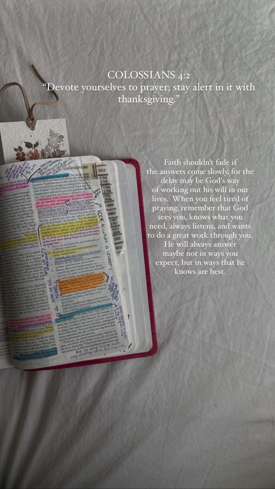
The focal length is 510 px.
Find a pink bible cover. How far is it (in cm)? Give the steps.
Position in the image: (148, 289)
Edge pixels: (112, 361), (138, 163)
Size in the image = √((138 − 112)² + (361 − 163)²) = 200 px
Real size ≈ 21.0 cm
Distance = focal length × real size / size in the image = 510 × 21.0 / 200 = 53.5 cm
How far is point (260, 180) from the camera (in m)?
0.550
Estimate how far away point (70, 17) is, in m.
0.543
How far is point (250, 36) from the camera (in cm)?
54.9
